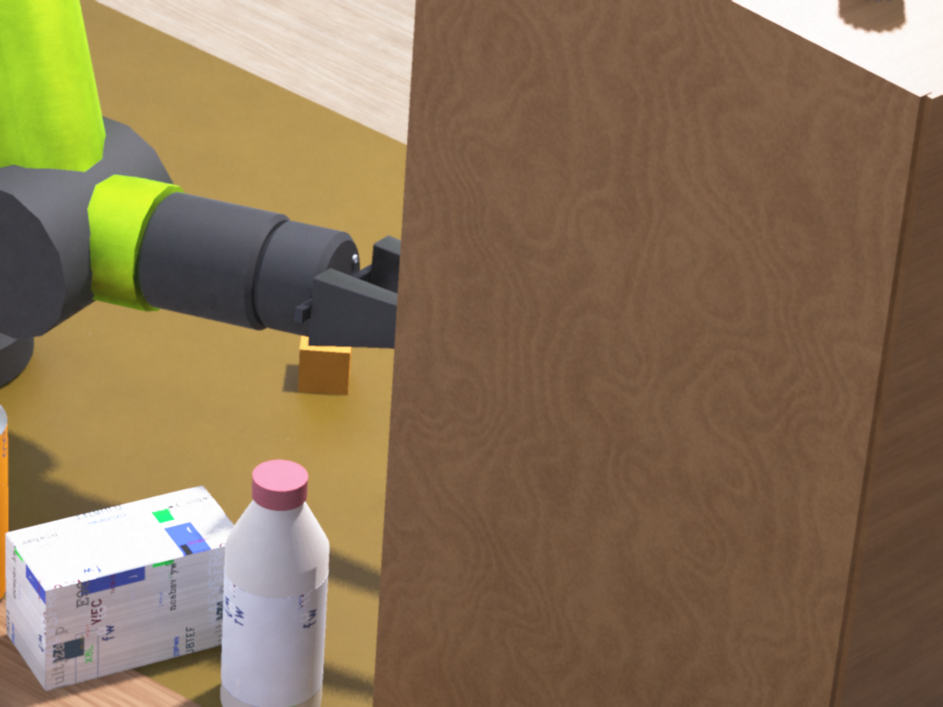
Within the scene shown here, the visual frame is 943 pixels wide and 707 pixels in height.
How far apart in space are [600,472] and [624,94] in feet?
0.66

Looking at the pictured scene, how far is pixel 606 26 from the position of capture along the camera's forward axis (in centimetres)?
155.7

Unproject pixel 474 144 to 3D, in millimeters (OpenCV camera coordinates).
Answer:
(2, -99, 1654)

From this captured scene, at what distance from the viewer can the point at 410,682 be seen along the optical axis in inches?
72.58

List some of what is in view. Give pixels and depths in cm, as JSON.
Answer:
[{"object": "block", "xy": [324, 368], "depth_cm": 222.2}]

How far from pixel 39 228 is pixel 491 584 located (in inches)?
15.26

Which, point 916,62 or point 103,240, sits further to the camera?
point 103,240

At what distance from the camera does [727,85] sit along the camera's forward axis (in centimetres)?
151.0

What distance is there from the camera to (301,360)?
7.281ft

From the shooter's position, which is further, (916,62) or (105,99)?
(105,99)

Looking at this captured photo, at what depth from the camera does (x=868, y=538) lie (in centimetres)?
154.6

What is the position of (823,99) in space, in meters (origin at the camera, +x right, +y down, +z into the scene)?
(0.149, -0.107, 1.469)

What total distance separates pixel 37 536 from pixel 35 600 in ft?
0.14

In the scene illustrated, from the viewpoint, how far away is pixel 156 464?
2.15 metres

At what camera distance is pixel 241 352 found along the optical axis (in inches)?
89.29

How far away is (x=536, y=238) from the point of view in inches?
64.68

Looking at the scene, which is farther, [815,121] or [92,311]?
[92,311]

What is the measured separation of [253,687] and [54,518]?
23.2cm
